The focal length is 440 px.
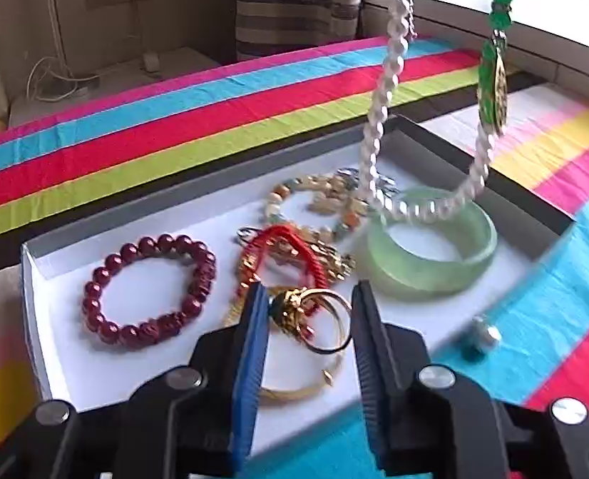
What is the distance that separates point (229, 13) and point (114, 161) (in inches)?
37.80

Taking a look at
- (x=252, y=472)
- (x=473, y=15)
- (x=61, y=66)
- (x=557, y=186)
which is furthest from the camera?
(x=61, y=66)

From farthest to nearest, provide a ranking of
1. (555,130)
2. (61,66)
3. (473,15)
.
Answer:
(61,66)
(473,15)
(555,130)

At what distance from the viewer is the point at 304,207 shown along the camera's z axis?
297mm

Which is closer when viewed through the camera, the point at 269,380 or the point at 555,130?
the point at 269,380

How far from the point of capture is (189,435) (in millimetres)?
70

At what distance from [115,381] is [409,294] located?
16.1 centimetres

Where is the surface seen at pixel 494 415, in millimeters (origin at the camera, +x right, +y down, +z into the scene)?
(34, 31, 66)

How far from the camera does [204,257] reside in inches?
9.71

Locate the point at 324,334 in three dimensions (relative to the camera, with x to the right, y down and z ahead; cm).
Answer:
(1.5, 4.8, 22.0)

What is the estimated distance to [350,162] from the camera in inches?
13.05

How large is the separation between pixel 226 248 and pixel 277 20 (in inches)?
30.25

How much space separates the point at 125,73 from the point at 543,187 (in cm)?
95.9

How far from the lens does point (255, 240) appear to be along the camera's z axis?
0.839 ft

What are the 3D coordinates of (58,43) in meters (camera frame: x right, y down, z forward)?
(-0.569, -0.447, 0.862)

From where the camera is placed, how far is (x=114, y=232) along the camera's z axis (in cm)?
25.7

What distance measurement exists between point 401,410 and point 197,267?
0.18m

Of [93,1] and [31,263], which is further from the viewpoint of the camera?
[93,1]

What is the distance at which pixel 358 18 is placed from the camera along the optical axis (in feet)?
2.52

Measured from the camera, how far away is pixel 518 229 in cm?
26.6

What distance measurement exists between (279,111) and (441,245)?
0.23 metres

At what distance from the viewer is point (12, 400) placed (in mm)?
184

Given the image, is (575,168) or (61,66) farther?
(61,66)
